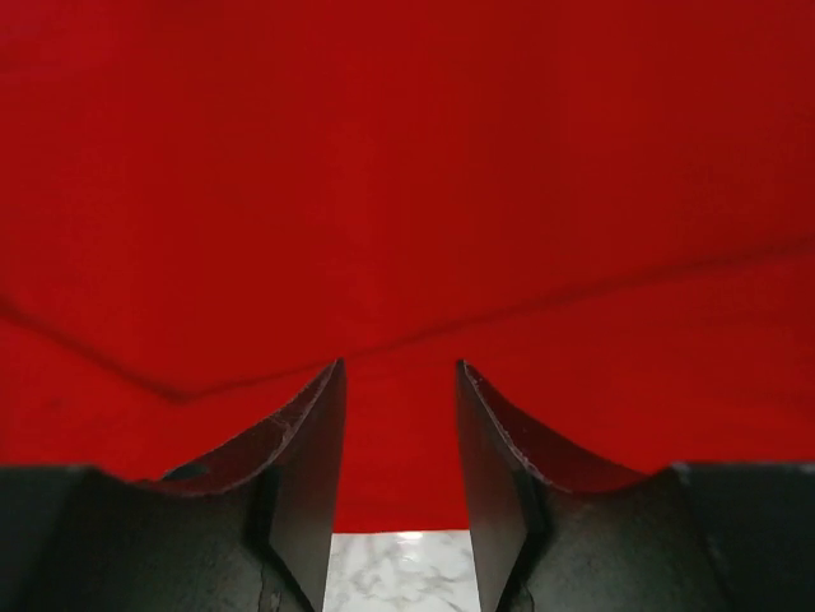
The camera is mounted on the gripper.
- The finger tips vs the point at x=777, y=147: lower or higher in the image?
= lower
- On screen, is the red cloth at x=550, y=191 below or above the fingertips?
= above
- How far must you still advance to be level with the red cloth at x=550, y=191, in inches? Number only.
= 5.1
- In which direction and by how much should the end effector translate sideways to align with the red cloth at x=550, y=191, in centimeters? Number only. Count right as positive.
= +7.8
